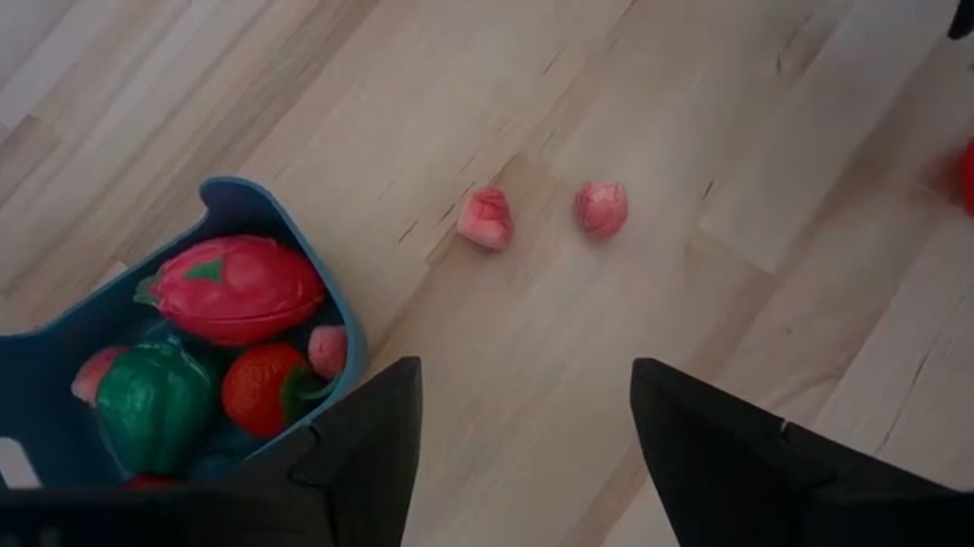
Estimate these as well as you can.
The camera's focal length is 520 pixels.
How far is the strawberry from the end of the gripper fingers?
Answer: approx 15 centimeters
From fingertips to the green pepper, what's the distance?
Answer: Around 18 centimeters, I'd say.
Align with the pink-red fruit: left or right?
Answer: Hmm, left.
how much further forward from fingertips to the pink-red fruit
Answer: Looks like 10 centimeters.
